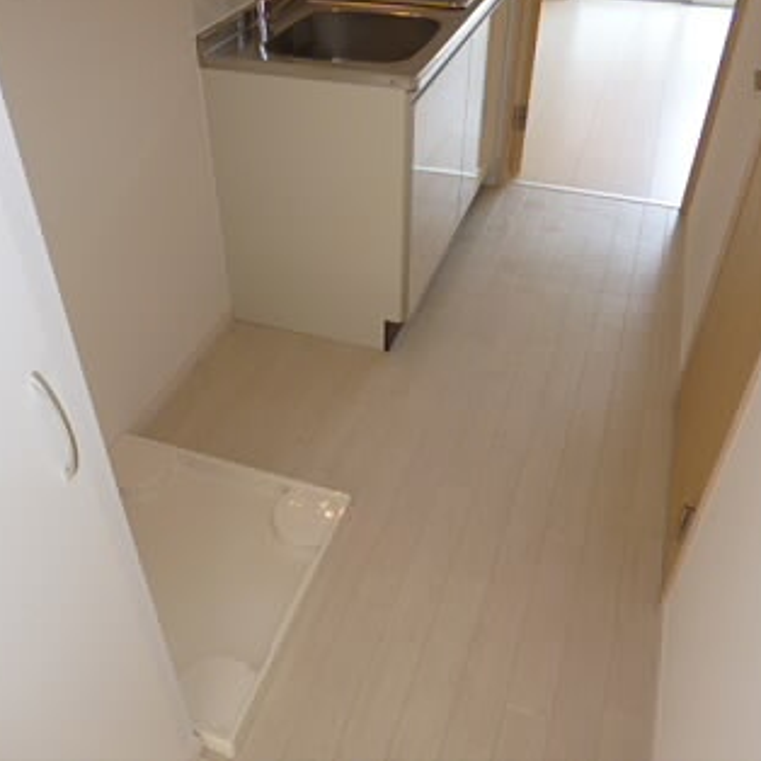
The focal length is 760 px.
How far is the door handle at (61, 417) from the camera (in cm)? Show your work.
Edge pixels: (33, 369), (72, 479)
Physical size ≈ 11.6 cm
Size in the image = √((72 - 33)² + (479 - 369)²) = 117 px
Distance from the camera = focal length · physical size / size in the image = 760 · 11.6 / 117 = 75.4 cm
